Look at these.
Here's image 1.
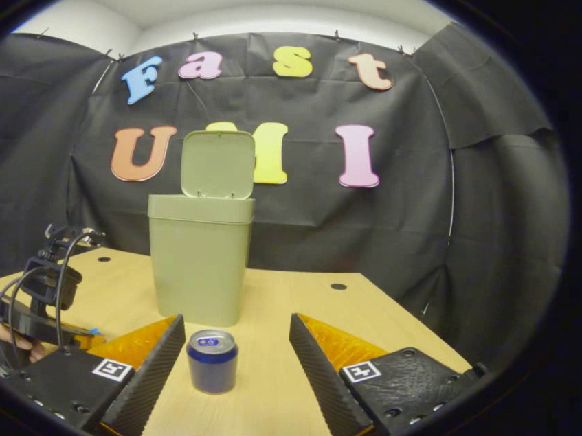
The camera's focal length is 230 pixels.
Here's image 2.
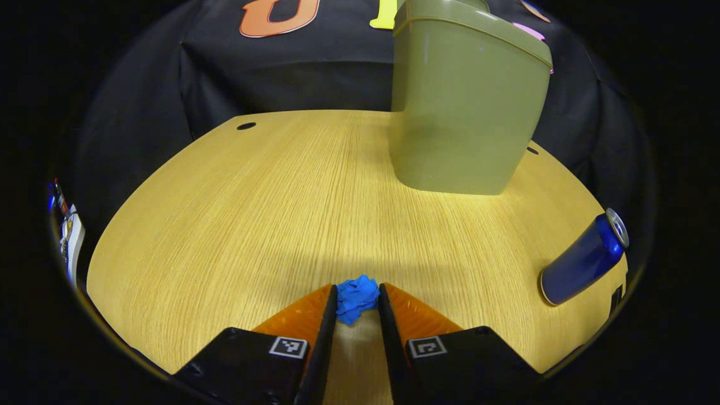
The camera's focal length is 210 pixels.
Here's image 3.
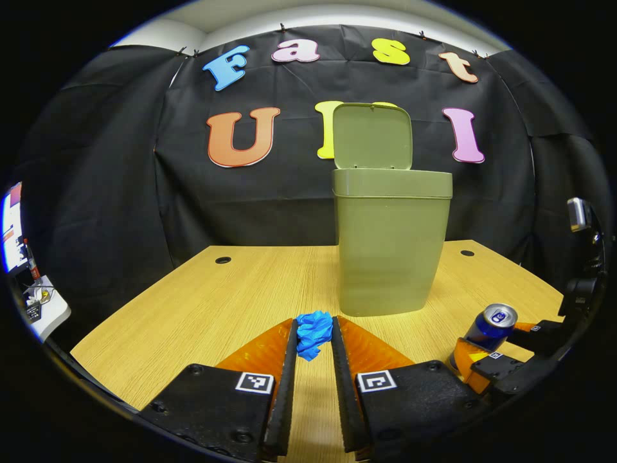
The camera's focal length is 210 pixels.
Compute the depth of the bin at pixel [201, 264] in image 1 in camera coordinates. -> 374 mm
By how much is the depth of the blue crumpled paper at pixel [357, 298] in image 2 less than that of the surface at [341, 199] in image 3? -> 145 mm
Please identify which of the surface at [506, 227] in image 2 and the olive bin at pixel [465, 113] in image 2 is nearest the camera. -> the olive bin at pixel [465, 113] in image 2
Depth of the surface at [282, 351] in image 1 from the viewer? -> 349 mm
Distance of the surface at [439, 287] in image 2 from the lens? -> 157 mm
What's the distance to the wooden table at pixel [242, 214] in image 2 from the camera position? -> 215 mm
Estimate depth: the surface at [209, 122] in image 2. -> 533 mm
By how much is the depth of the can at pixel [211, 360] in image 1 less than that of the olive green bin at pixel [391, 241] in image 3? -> 97 mm
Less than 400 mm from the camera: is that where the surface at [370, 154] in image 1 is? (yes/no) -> no
